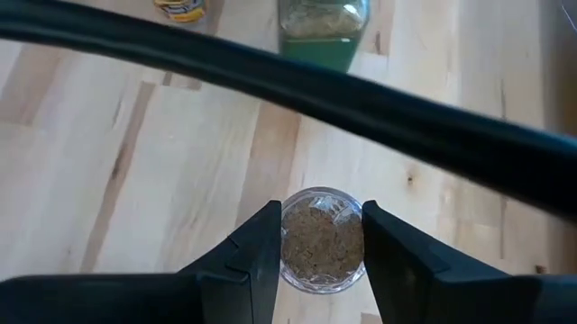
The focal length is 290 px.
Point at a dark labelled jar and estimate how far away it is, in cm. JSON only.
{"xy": [323, 23], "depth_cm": 13.2}
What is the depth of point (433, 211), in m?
0.195
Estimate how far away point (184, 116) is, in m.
0.203
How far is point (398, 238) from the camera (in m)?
0.073
